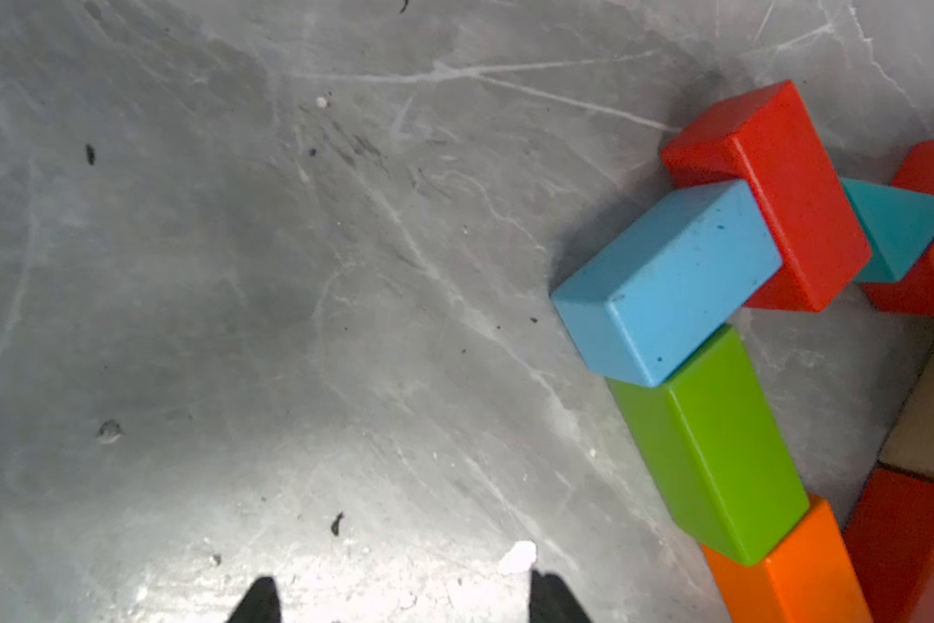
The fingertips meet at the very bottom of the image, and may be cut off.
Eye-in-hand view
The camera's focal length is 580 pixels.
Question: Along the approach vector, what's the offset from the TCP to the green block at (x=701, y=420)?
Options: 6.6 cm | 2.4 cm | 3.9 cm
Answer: 6.6 cm

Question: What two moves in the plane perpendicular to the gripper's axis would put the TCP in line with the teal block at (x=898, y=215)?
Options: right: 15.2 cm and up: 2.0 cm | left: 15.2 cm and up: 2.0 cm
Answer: right: 15.2 cm and up: 2.0 cm

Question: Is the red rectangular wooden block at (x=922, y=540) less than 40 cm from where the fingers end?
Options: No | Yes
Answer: Yes

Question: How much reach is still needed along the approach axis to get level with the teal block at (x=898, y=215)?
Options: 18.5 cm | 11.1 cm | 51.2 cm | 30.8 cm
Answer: 11.1 cm

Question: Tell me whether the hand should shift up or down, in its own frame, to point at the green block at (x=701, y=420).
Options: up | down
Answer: down

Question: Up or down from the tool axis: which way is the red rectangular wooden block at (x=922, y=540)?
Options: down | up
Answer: down

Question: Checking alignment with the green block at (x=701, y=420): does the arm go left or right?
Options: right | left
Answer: right

